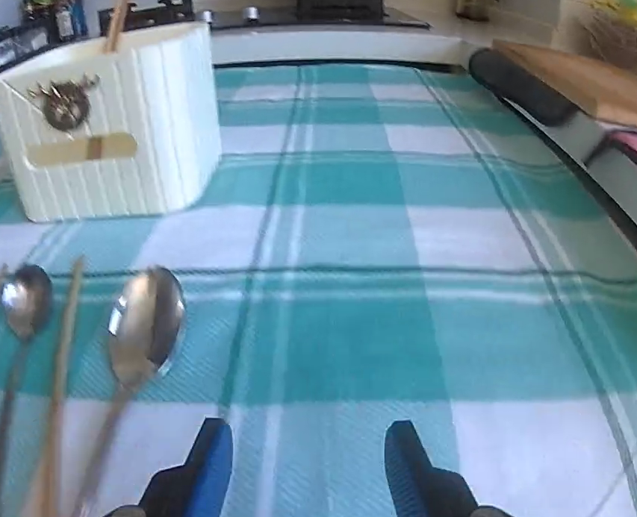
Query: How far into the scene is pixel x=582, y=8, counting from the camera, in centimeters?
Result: Roughly 69.9 centimeters
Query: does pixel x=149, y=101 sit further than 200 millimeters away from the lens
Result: Yes
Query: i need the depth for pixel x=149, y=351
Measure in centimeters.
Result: Roughly 20.1 centimeters
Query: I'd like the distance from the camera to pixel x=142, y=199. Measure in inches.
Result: Roughly 12.4 inches
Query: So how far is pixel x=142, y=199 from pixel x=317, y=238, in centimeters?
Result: Roughly 13.3 centimeters
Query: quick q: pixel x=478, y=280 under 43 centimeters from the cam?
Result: Yes
